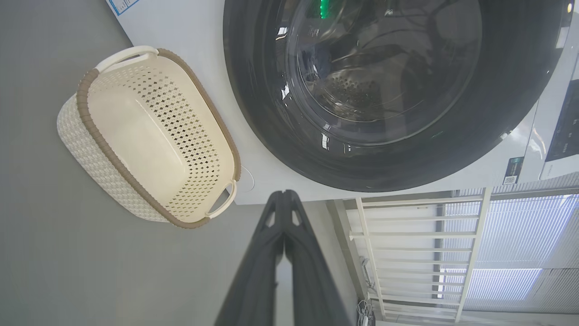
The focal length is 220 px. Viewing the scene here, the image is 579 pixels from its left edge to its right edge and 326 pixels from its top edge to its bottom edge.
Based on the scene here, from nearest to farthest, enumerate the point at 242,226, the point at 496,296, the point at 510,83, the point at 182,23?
the point at 510,83 → the point at 182,23 → the point at 242,226 → the point at 496,296

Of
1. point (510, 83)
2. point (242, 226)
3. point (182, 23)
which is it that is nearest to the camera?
point (510, 83)

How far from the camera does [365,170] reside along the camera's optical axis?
41.8 centimetres

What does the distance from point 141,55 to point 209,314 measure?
1.883 ft

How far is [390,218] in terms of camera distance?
1.69 m

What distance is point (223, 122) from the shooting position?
1.569 ft

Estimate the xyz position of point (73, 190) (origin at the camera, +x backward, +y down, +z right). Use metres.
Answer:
(-0.331, 0.049, -0.334)

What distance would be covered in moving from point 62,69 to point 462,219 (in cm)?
198.7

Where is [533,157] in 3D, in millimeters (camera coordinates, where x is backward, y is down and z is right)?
(-346, -4, 407)

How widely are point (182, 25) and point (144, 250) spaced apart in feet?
1.38

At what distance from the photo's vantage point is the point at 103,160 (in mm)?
286

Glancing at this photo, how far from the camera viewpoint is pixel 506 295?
164.6 cm

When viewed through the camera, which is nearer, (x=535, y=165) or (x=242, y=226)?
(x=535, y=165)

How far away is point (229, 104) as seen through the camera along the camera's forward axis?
44.9cm

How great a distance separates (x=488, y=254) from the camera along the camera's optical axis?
1.50m

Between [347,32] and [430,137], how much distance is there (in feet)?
0.74

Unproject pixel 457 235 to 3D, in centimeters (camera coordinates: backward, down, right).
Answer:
(-152.4, 53.9, 119.6)

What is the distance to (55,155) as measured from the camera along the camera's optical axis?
316 millimetres

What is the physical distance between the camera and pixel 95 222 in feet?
1.15

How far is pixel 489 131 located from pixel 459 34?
15.1 cm

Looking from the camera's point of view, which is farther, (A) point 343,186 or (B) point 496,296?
(B) point 496,296

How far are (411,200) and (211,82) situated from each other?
1.57 meters

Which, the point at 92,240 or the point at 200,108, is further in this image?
the point at 200,108
